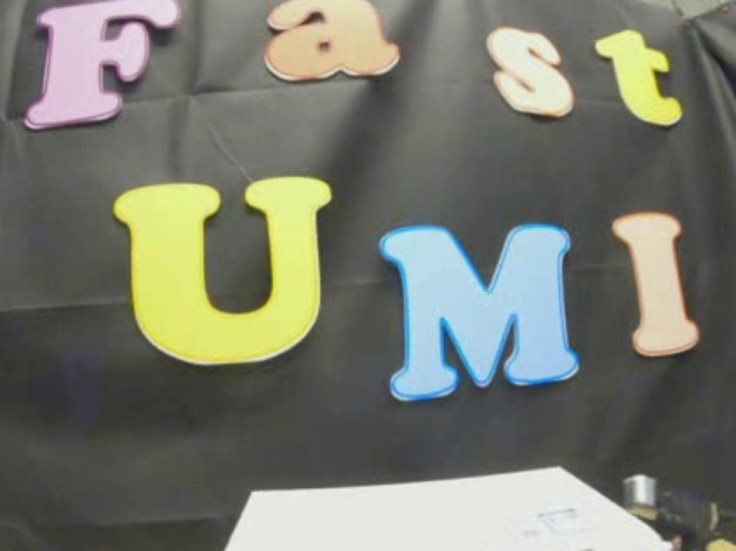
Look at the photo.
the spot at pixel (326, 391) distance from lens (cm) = 86
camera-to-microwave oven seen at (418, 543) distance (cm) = 49
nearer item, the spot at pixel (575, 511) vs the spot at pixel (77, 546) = spot at pixel (575, 511)
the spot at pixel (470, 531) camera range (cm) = 51
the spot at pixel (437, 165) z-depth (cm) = 101
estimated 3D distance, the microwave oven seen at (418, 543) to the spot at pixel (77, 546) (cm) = 57
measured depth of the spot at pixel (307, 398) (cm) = 85
